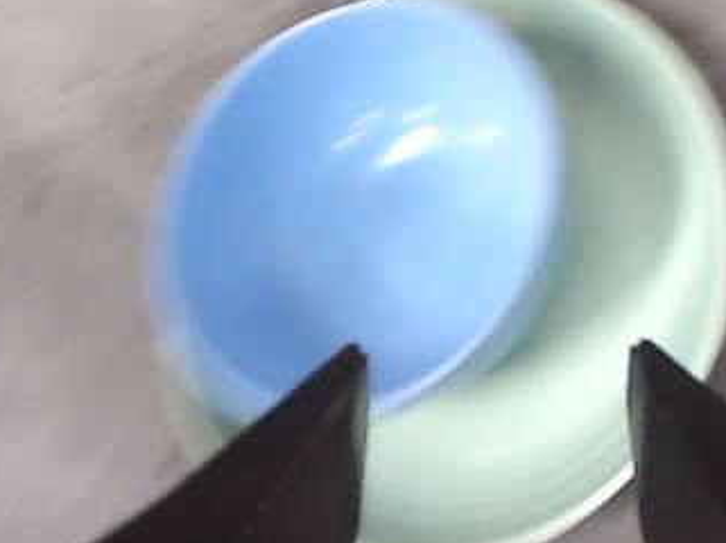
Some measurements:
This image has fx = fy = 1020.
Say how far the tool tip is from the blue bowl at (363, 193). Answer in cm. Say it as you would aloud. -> twenty-four centimetres
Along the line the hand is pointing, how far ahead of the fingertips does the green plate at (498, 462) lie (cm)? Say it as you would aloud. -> fifteen centimetres
